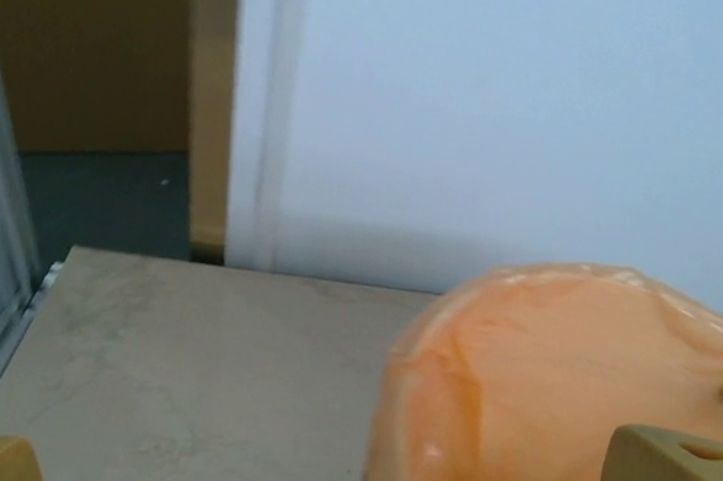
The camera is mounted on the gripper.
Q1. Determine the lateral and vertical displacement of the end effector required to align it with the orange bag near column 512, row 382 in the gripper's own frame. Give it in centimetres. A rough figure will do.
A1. 14 centimetres right and 18 centimetres down

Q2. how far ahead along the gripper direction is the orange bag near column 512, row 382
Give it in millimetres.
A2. Approximately 239 millimetres

